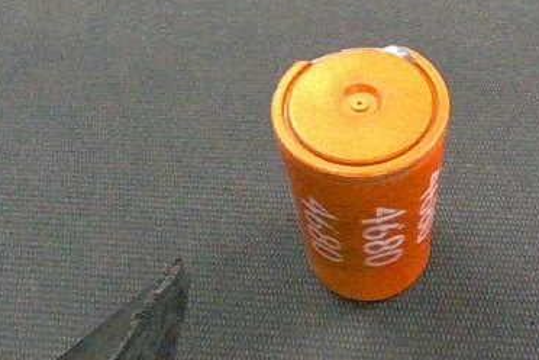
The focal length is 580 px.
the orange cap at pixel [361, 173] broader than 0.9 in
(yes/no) Yes
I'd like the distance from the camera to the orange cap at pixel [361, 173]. About 14.1 cm
